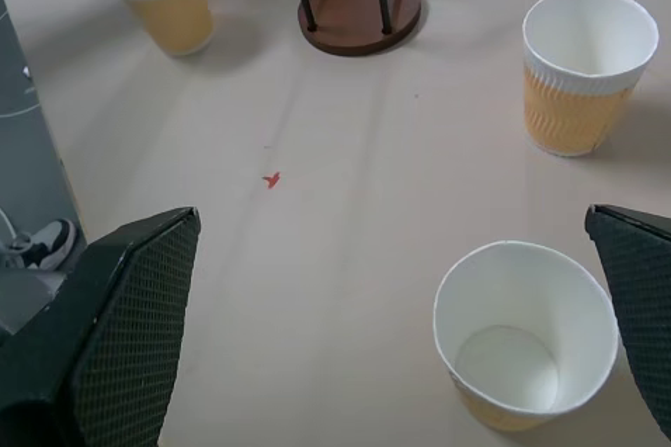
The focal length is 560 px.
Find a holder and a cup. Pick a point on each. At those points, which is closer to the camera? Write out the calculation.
Holder: at (347, 18), depth ≈ 45.4 cm
Cup: at (590, 40), depth ≈ 33.9 cm
Depths: 33.9 < 45.4
Closer: cup
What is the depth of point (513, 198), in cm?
34.5
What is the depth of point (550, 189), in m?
0.345
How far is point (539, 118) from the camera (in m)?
0.345
